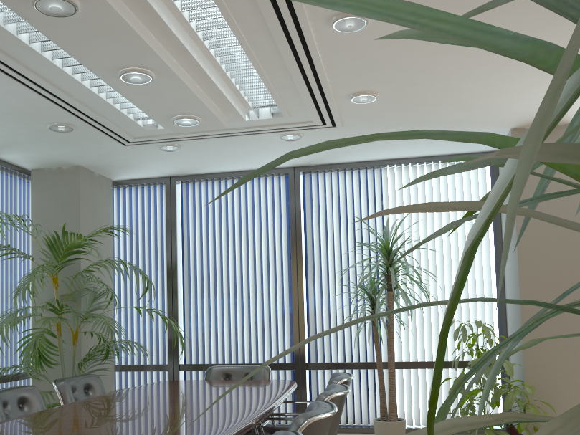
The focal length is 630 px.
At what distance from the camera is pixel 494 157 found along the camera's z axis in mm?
240

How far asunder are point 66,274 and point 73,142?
5.13 ft

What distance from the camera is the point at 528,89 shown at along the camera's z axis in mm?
5167

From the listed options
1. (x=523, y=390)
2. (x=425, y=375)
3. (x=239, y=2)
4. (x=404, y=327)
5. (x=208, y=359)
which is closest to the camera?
(x=239, y=2)

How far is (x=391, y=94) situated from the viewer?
5.15 metres

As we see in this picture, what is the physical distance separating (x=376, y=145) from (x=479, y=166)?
246 inches

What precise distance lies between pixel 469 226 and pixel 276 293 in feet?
7.53

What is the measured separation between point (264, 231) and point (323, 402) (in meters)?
4.30

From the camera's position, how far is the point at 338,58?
4396mm

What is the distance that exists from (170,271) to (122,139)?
2.03 metres

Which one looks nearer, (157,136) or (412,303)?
(157,136)

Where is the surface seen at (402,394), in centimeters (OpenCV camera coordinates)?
(125, 196, 691)

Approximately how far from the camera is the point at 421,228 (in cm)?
719

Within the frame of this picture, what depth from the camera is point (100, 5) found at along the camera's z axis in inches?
125

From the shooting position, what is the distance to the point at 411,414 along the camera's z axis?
6862mm

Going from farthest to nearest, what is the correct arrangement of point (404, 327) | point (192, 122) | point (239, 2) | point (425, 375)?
point (425, 375) > point (404, 327) > point (192, 122) > point (239, 2)

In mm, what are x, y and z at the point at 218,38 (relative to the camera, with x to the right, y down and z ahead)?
(-449, -1110, 4037)

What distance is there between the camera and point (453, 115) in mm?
5744

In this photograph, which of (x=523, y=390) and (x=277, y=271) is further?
(x=277, y=271)

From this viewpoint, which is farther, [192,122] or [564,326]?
[564,326]

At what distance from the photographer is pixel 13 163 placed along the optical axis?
6.77 meters

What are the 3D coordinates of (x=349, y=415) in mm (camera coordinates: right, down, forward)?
(673, 2228, 6994)

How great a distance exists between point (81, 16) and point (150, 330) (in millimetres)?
4982
